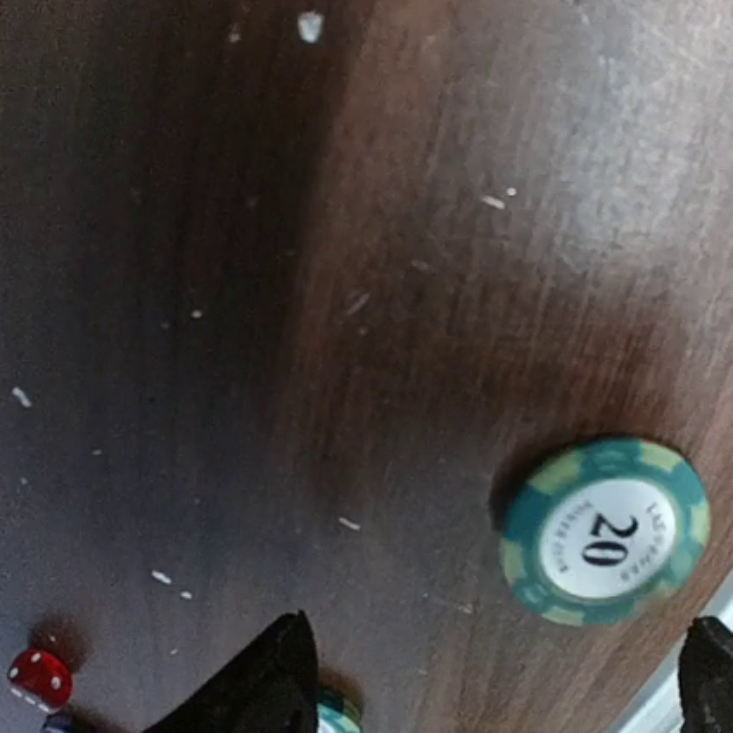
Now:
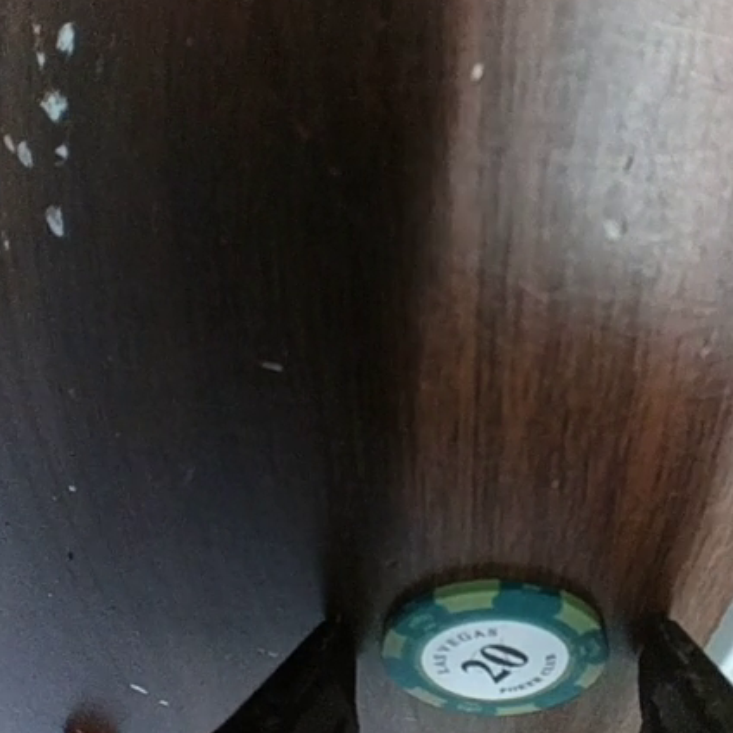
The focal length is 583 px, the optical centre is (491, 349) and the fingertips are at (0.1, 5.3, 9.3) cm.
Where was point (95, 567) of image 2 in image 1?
[180, 415]
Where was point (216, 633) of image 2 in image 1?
[300, 499]
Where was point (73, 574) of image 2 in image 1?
[145, 424]
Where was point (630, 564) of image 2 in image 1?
[722, 441]
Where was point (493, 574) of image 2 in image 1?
[613, 437]
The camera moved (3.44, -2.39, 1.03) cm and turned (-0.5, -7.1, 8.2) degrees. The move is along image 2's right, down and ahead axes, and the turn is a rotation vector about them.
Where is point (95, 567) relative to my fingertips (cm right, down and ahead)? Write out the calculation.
Match in image 1: (180, 415)
Lens distortion: too large to triangulate
Estimated depth ≈ 8.8 cm
Right of the camera ≈ -7.5 cm
Down from the camera ≈ 4.1 cm
From the fingertips = (right, down, depth) - fingertips = (-7.5, 4.1, 8.8) - (0.1, 5.3, 9.3) = (-7.6, -1.2, -0.5) cm
Would closing now pinch that exact spot? no
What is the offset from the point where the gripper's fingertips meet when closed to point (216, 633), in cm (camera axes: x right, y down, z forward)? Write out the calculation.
Match in image 1: (300, 499)
Lens distortion: too large to triangulate
Estimated depth ≈ 9.5 cm
Right of the camera ≈ -5.3 cm
Down from the camera ≈ 5.5 cm
From the fingertips = (right, down, depth) - fingertips = (-5.3, 5.5, 9.5) - (0.1, 5.3, 9.3) = (-5.4, 0.2, 0.2) cm
Would closing now pinch that exact spot? no
